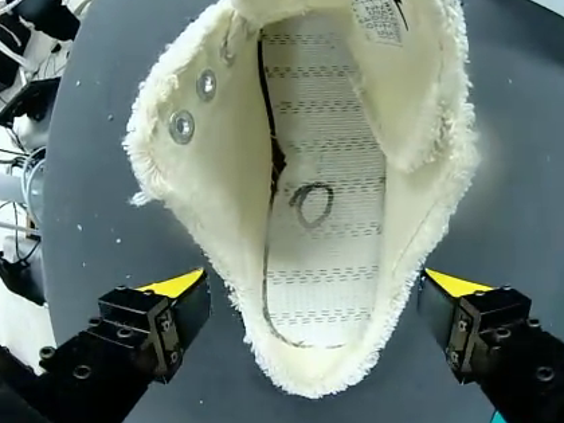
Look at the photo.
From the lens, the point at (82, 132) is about 183 mm away.
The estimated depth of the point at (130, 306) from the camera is 75 mm.
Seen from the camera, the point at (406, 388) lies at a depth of 156 mm.
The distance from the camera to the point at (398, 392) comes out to 157 mm.
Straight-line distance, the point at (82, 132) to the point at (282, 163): 171 mm.
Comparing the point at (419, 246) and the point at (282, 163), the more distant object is the point at (282, 163).
